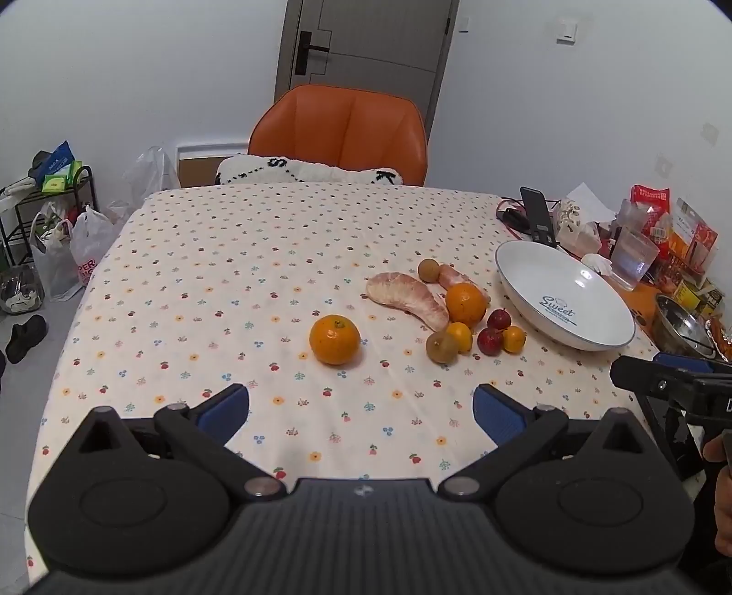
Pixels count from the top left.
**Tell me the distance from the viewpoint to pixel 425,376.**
Approximately 27.1 cm.

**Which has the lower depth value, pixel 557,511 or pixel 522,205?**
Pixel 557,511 sits closer.

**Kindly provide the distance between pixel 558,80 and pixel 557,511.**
About 139.0 cm apart.

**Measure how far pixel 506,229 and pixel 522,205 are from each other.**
roughly 20.9 cm

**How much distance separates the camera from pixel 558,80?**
That's 89.3 cm.

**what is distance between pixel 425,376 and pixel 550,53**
Best guess: 135.6 cm.

